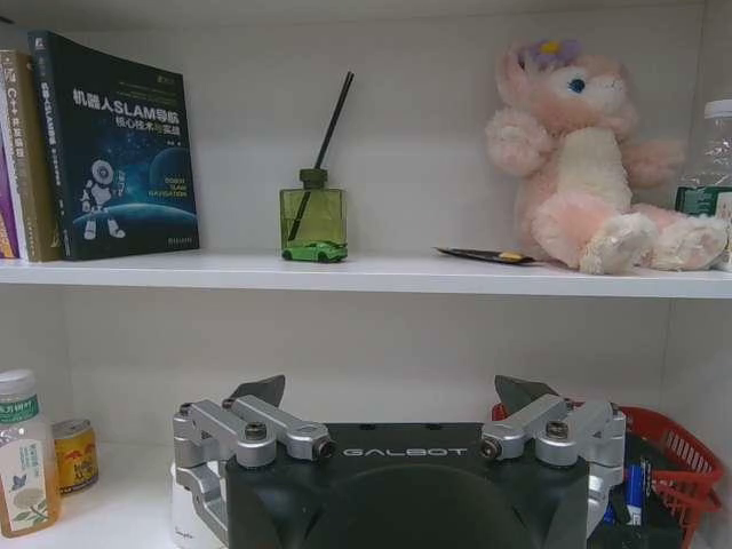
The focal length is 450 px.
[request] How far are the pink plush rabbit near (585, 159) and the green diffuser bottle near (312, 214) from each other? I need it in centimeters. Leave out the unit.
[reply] 35.0
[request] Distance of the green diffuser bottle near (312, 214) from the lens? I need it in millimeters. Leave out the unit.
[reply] 634
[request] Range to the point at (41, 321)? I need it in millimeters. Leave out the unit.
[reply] 705
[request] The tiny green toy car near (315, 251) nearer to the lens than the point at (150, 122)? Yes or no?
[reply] Yes
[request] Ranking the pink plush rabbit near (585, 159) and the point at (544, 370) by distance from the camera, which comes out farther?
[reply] point at (544, 370)
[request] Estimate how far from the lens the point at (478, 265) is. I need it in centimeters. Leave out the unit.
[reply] 48.5
